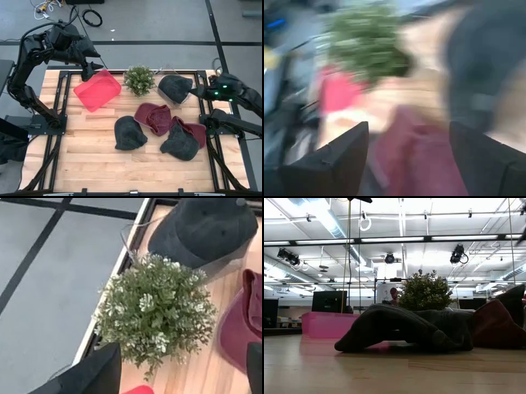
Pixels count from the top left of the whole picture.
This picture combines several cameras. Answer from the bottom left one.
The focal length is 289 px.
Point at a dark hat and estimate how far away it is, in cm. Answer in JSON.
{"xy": [204, 225], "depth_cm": 57.5}
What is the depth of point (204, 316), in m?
0.453
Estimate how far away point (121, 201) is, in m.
2.085
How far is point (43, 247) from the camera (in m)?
1.923
